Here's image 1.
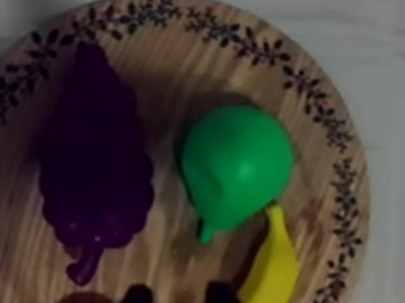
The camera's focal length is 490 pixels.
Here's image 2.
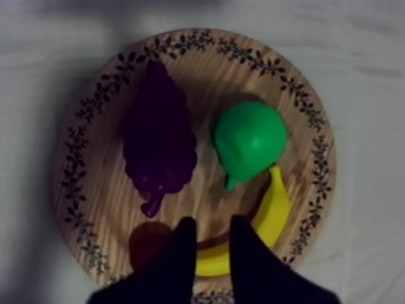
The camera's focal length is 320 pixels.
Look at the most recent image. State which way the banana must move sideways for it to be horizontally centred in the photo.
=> left
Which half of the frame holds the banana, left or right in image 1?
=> right
